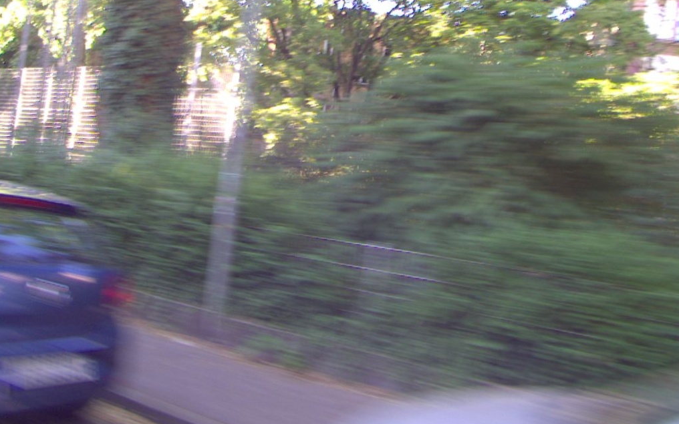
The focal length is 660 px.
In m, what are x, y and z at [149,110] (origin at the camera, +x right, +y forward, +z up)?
(-2.87, 9.77, 1.47)

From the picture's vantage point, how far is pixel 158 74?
9863 millimetres

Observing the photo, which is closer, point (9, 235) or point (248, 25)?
point (9, 235)

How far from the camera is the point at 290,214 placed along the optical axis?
638 cm

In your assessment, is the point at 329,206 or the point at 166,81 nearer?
the point at 329,206

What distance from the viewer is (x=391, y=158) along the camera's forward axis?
660 centimetres

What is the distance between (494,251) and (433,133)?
1586 millimetres

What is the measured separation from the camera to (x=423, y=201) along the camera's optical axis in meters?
6.07

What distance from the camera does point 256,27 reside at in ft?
21.6

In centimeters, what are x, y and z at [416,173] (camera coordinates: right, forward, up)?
(77, 676, 38)

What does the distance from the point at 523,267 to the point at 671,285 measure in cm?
104

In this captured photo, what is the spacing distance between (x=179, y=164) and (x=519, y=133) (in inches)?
155

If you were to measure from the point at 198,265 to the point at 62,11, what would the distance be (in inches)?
503

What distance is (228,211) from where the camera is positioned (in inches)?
258

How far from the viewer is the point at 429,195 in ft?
21.4

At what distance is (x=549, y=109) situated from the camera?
19.8 ft

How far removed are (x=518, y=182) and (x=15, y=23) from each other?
34110 mm

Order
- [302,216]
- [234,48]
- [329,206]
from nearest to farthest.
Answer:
1. [302,216]
2. [329,206]
3. [234,48]

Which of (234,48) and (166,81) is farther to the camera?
(234,48)

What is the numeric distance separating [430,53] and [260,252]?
248cm

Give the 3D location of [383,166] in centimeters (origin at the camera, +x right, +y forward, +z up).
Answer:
(49, 739, 49)

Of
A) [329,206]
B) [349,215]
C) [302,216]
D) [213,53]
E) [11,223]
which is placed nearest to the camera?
[11,223]

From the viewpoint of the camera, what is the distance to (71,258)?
3546mm
